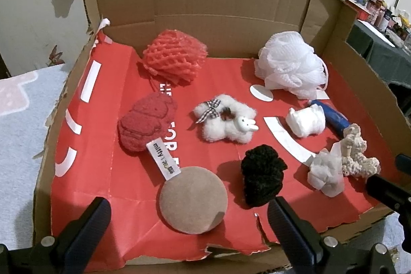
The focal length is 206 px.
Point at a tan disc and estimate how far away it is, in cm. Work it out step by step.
Location: (193, 198)
Edges: (173, 177), (215, 227)
Apparent size = sqrt((215 - 173)**2 + (227 - 177)**2) = 65 px
Real size ~ 4.9 cm
Distance = focal length * real size / apparent size = 206 * 4.9 / 65 = 15.5 cm
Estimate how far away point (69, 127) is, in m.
0.142
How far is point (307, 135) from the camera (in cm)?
19.5
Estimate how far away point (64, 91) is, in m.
0.134
